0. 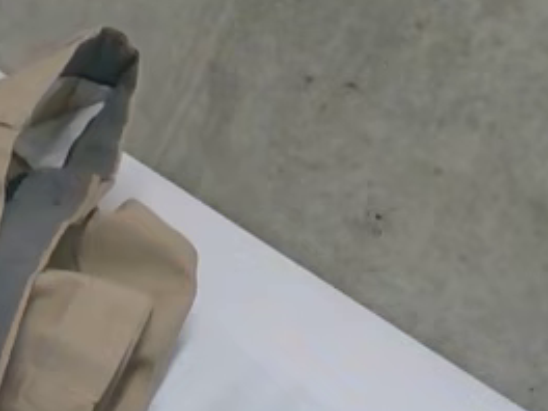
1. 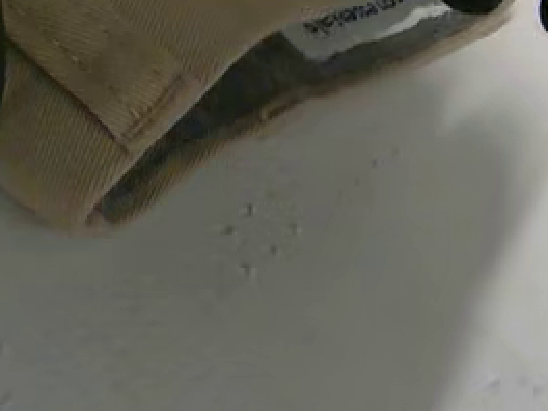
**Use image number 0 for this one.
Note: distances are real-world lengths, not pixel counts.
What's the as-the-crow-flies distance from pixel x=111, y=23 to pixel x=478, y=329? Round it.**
Roughly 0.44 m.

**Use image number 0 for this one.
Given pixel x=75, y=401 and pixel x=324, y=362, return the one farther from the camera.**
Pixel x=324, y=362 lies farther out.

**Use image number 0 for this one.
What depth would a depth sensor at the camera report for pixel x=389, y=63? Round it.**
Looks like 0.69 m.

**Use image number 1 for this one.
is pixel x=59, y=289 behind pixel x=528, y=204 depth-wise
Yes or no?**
no

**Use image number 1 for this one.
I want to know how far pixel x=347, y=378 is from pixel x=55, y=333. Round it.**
Best guess: 0.08 m.

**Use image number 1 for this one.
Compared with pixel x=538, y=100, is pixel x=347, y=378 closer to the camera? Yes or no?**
yes

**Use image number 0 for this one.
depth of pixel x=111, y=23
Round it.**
It's 0.77 m away.

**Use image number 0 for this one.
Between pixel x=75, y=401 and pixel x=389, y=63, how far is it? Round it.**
I'd say 0.39 m.

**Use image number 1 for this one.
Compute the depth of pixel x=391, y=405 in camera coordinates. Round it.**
0.23 m from the camera.

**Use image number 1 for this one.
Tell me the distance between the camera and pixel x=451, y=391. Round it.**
0.24 m or so.

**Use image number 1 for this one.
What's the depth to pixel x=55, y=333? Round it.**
Maybe 0.21 m.

